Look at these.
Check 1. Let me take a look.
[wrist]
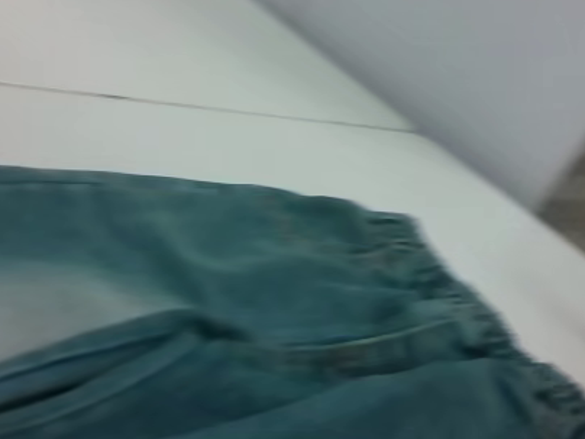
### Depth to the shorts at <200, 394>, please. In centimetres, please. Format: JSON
{"value_cm": 35.8}

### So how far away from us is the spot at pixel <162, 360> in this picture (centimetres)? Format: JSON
{"value_cm": 35.3}

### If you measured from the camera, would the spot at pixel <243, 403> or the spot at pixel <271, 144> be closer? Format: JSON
{"value": "spot at pixel <243, 403>"}

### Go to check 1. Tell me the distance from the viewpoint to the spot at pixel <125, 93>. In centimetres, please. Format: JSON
{"value_cm": 64.5}

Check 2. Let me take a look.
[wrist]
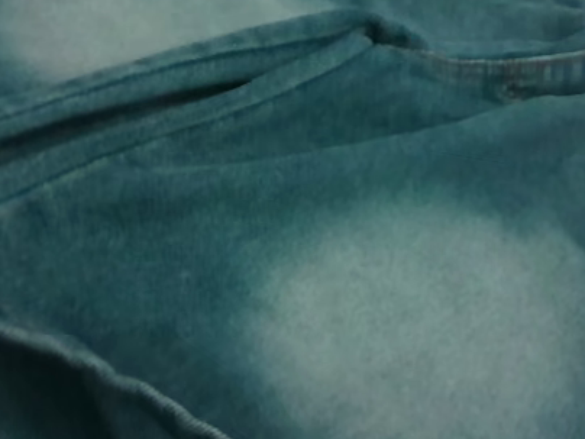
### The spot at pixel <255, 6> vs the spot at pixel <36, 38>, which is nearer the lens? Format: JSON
{"value": "spot at pixel <36, 38>"}

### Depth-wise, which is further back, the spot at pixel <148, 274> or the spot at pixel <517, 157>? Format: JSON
{"value": "spot at pixel <517, 157>"}

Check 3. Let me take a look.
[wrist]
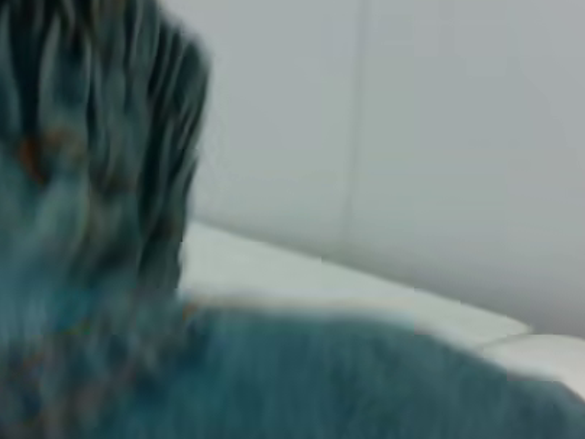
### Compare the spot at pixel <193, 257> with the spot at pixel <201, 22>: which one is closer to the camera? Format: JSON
{"value": "spot at pixel <193, 257>"}

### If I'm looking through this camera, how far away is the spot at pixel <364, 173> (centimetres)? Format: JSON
{"value_cm": 90.1}

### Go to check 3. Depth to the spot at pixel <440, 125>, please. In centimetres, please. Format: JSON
{"value_cm": 83.4}

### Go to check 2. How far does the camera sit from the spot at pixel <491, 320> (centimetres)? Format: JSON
{"value_cm": 31.0}

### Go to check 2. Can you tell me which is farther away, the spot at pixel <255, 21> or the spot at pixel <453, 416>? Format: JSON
{"value": "spot at pixel <255, 21>"}

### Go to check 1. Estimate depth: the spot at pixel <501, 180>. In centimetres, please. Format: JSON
{"value_cm": 101.3}

